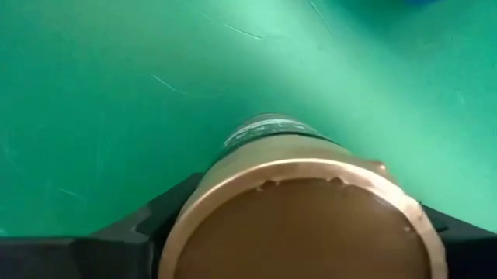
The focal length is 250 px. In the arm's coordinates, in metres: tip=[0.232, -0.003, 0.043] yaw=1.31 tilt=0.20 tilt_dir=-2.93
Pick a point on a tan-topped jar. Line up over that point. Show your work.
Tan-topped jar: at (303, 213)
Going straight down, the gripper lands at: (277, 183)
Offset right in the picture: about 0.006 m
Offset up in the picture: about 0.012 m (as if seen from straight overhead; perspective puts the point's pixel below the landing spot)
Picture right, in the arm's axes = (cos(yaw), sin(yaw)) = (cos(1.31), sin(1.31)) = (0.258, 0.966)
Picture up, in the arm's axes = (-sin(yaw), cos(yaw)) = (-0.966, 0.258)
Move = offset right * picture right + offset up * picture up = 0.006 * (0.258, 0.966) + 0.012 * (-0.966, 0.258) = (-0.010, 0.009) m
Target = tip + move = (0.232, -0.003) + (-0.010, 0.009) = (0.222, 0.006) m
Length of the move = sqrt((-0.010)^2 + 0.009^2) = 0.013 m
Already lined up (within 0.02 m)? 0.013 < 0.02, so yes
